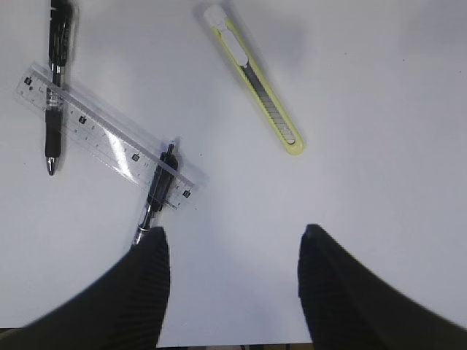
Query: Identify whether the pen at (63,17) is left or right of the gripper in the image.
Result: Left
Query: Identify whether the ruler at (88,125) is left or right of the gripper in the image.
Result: Left
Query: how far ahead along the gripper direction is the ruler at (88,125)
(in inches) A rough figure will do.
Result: 7 in
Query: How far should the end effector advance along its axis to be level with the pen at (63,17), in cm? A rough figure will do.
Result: 19 cm
